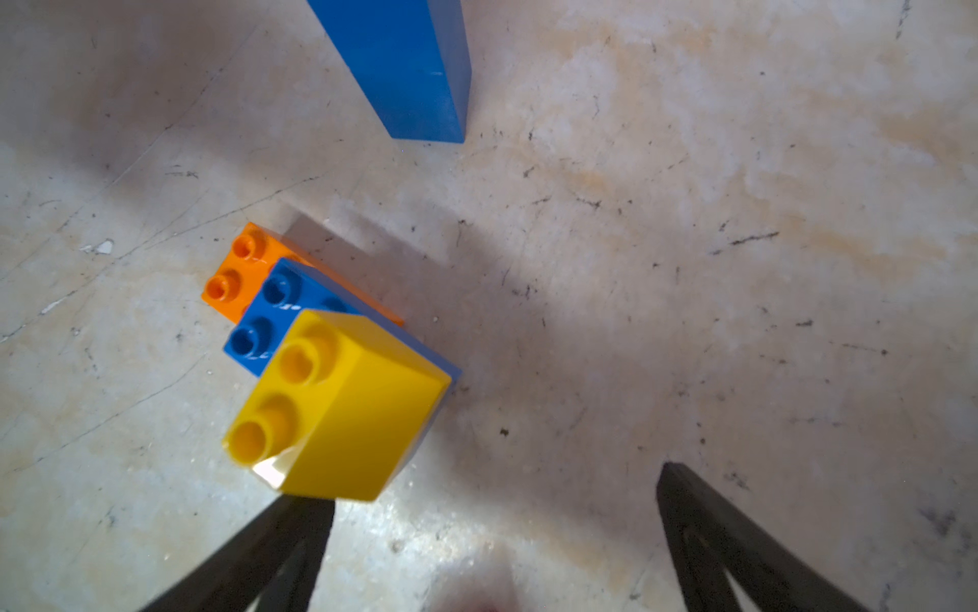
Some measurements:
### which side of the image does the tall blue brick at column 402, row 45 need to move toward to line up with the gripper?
right

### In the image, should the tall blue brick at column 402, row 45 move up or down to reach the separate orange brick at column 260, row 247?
down

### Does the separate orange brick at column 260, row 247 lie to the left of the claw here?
Yes

